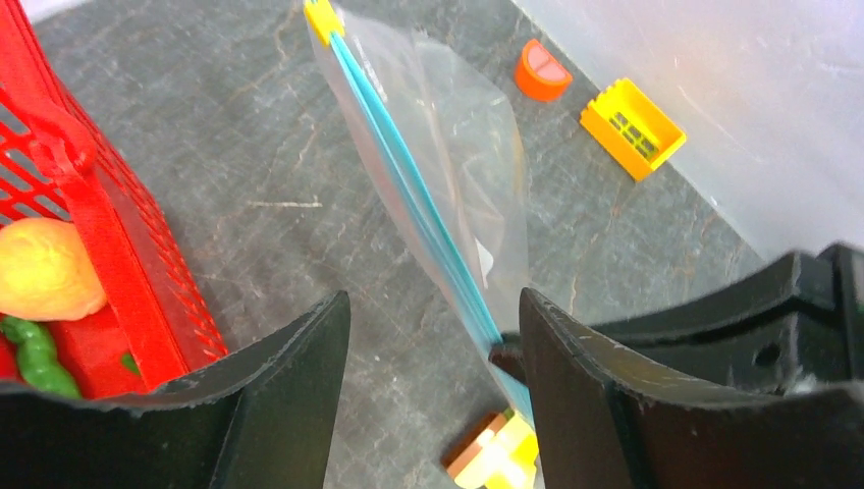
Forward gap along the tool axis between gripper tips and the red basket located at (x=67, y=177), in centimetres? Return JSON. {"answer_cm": 4.6}
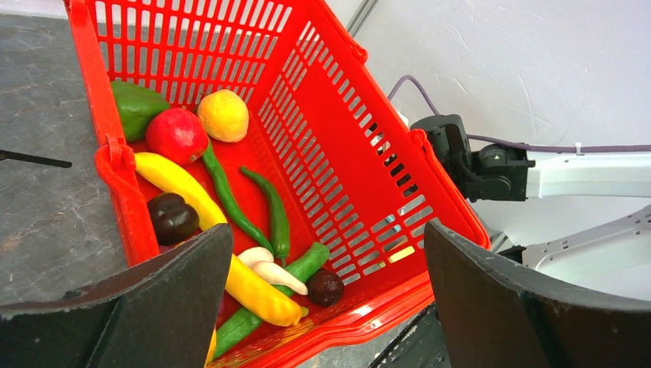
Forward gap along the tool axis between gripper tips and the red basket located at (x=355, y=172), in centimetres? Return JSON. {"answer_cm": 22.0}
